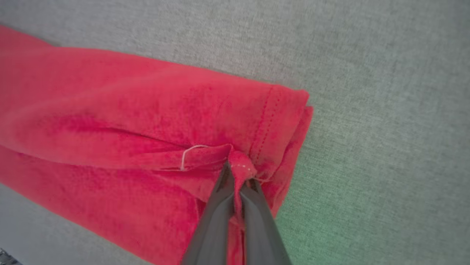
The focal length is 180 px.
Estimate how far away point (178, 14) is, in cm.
11.9
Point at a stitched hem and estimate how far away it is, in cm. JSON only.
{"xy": [267, 122], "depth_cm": 9.1}
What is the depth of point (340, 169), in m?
0.102
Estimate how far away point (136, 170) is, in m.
0.113
